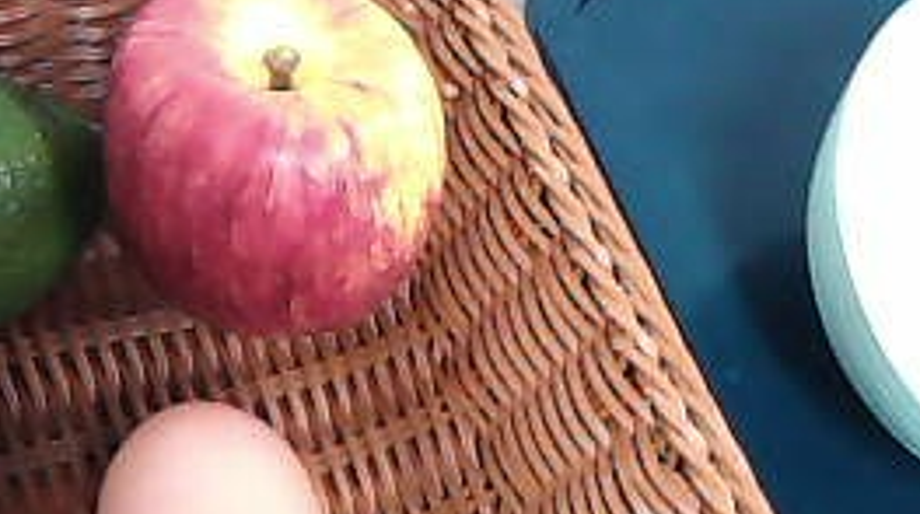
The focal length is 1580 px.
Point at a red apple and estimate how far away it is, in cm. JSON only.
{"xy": [274, 103], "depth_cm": 31.3}
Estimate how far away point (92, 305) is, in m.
0.361
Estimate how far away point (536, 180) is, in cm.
35.0
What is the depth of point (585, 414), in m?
0.344
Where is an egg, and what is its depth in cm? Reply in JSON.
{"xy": [211, 512], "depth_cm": 30.8}
